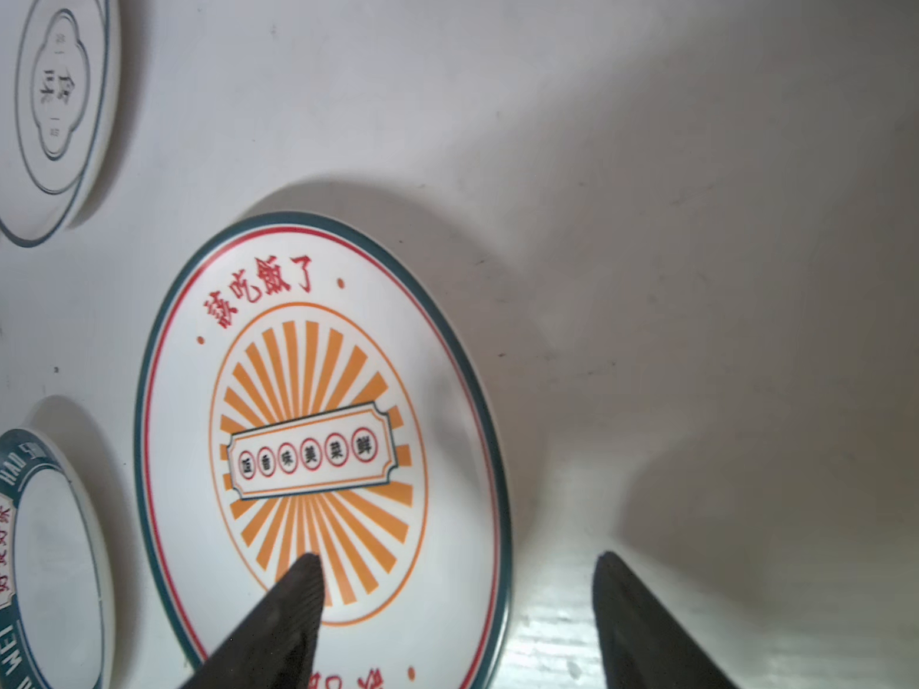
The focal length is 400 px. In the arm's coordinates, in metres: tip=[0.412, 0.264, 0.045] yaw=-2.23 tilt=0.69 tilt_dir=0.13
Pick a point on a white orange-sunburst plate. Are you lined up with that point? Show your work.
White orange-sunburst plate: at (310, 404)
Where the gripper would land, going straight down: (492, 534)
Offset right in the image ~ -0.075 m
Offset up in the image ~ 0.029 m
Image right, in the arm's axes = (cos(yaw), sin(yaw)) = (cos(-2.23), sin(-2.23)) = (-0.612, -0.790)
Image up, in the arm's axes = (-sin(yaw), cos(yaw)) = (0.790, -0.612)
Move = offset right * image right + offset up * image up = -0.075 * (-0.612, -0.790) + 0.029 * (0.790, -0.612) = (0.069, 0.042) m
Target = tip + move = (0.412, 0.264) + (0.069, 0.042) = (0.481, 0.306) m
Length of the move = sqrt(0.069**2 + 0.042**2) = 0.081 m
Lined up (within 0.02 m)? 0.081 >= 0.02, so no
